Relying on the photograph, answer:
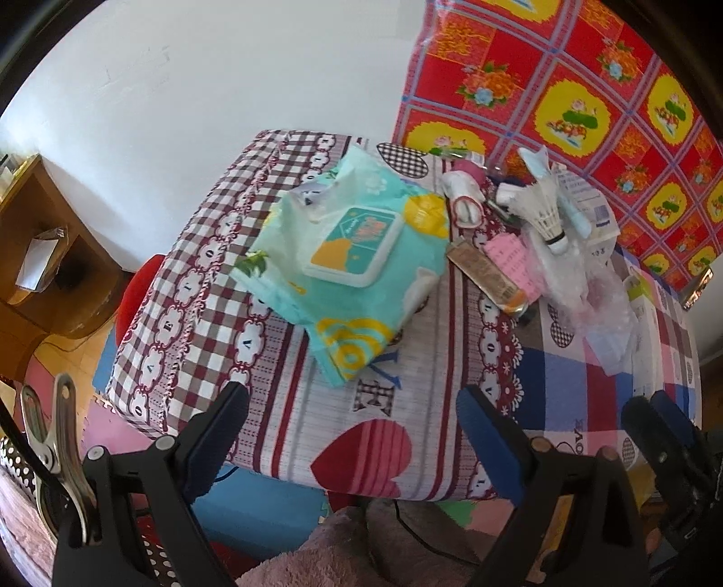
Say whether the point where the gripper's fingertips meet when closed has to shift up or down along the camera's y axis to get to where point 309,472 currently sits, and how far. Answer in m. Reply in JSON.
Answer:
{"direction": "down", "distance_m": 0.079}

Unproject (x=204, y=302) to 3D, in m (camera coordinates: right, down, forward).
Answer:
(-0.124, -0.005, 0.213)

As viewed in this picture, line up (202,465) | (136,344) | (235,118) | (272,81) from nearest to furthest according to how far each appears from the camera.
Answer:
(202,465) → (136,344) → (272,81) → (235,118)

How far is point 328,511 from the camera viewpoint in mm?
749

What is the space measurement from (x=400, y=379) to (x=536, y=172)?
27.6cm

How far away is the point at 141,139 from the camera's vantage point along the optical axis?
1.127ft

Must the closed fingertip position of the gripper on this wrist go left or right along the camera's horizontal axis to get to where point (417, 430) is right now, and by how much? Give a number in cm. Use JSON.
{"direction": "right", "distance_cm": 5.1}

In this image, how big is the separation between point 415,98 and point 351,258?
240mm

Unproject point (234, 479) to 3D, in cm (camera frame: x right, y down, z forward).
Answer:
(-39.8, 58.9, 76.1)

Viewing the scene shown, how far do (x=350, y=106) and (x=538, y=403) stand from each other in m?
0.406

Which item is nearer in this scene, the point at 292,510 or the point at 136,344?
the point at 136,344

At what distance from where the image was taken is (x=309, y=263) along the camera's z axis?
0.209 m

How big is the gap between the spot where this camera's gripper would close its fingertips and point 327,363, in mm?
58

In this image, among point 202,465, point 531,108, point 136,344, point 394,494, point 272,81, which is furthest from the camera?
point 272,81

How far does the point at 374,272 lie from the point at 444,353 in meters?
0.089

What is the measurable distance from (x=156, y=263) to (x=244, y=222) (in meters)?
0.472

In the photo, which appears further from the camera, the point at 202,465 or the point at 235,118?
the point at 235,118

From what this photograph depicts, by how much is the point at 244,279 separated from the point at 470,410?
0.147m

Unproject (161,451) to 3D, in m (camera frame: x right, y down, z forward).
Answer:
(-0.057, 0.043, 0.061)

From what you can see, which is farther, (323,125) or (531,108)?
(323,125)

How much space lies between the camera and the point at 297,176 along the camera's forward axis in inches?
11.35

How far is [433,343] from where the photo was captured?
0.220m

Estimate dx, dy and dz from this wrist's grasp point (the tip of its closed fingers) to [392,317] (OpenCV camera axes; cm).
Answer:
(2.8, -2.9, 5.3)

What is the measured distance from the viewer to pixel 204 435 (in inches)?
2.84

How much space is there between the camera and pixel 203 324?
0.206m

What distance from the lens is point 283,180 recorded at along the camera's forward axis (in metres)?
0.284

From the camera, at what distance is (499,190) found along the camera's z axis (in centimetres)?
29.2
